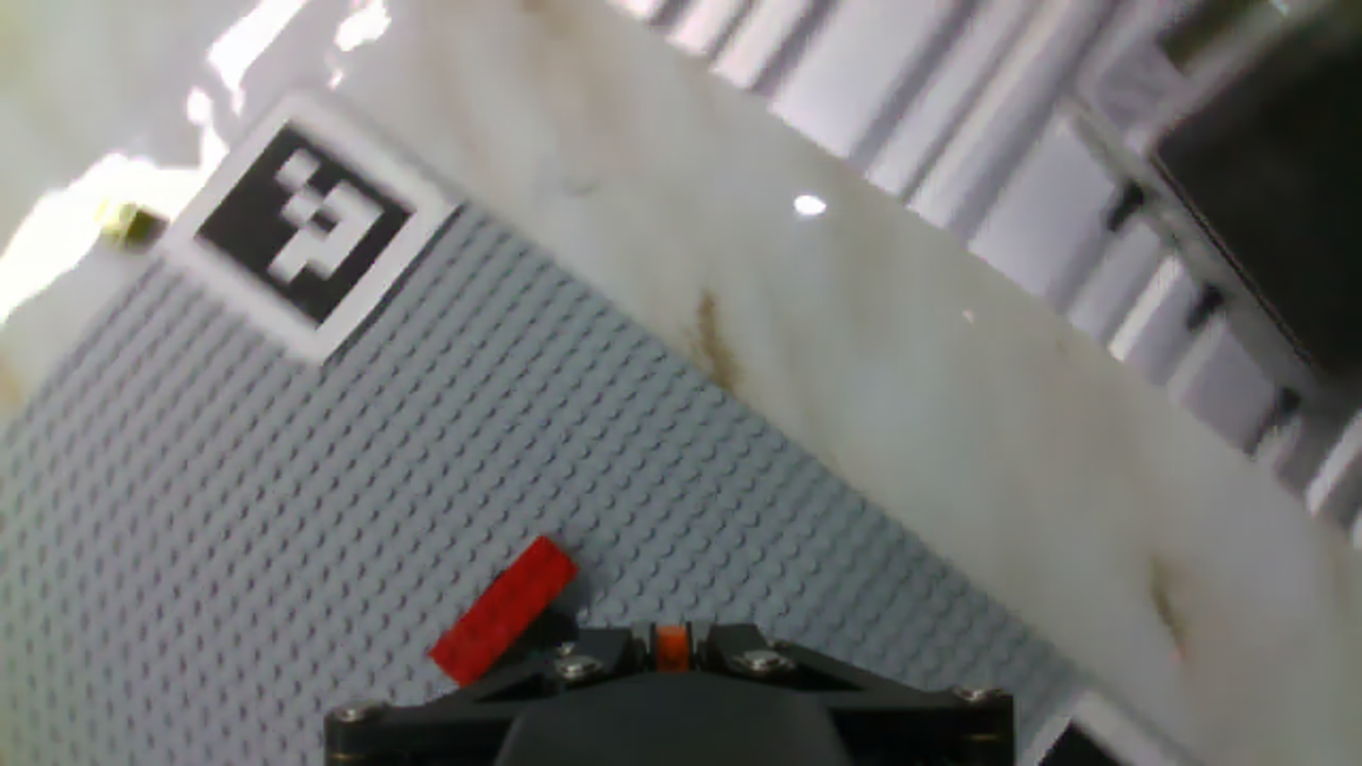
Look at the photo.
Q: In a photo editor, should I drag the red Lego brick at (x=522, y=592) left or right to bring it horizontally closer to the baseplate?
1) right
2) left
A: 2
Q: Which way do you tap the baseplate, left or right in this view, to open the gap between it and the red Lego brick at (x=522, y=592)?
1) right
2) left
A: 2
